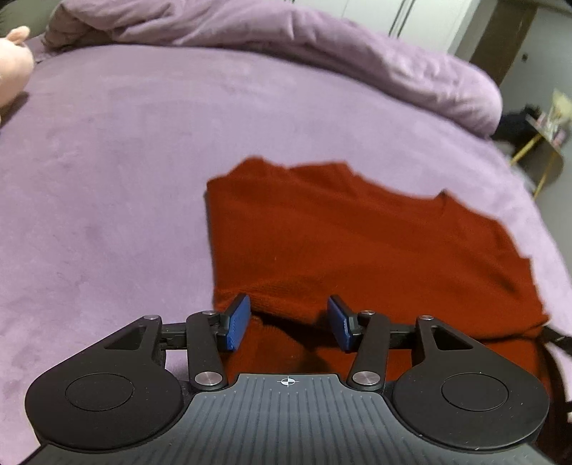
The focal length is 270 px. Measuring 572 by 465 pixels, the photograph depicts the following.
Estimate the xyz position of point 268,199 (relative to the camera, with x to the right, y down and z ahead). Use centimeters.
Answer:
(-1.6, -3.3, 22.8)

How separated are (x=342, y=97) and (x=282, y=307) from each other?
0.49 m

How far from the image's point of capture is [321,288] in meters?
0.18

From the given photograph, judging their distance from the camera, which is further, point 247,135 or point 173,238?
point 247,135

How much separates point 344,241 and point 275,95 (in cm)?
33.5

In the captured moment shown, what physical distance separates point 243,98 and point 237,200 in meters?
0.25

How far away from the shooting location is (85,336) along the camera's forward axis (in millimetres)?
137

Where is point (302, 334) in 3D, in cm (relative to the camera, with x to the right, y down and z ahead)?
(0.9, 6.0, 16.0)

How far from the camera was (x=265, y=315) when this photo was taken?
160mm

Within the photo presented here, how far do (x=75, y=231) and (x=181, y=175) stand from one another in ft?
0.39

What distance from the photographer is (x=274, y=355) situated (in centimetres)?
14.6

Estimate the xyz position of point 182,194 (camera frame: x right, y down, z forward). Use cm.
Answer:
(-9.8, -4.1, 23.7)

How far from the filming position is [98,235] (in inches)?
7.33

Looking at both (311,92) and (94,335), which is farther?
(311,92)

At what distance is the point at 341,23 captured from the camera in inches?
21.30

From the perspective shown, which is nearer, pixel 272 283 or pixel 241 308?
pixel 241 308

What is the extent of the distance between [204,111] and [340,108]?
0.829ft

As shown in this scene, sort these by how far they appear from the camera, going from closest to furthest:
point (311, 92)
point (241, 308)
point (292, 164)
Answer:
1. point (241, 308)
2. point (292, 164)
3. point (311, 92)

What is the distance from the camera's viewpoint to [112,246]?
0.18 m

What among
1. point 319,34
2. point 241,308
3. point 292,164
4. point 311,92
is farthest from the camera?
point 319,34

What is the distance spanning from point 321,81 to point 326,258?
511 mm

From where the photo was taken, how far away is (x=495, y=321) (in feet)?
0.67

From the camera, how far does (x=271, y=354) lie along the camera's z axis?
14.5 centimetres
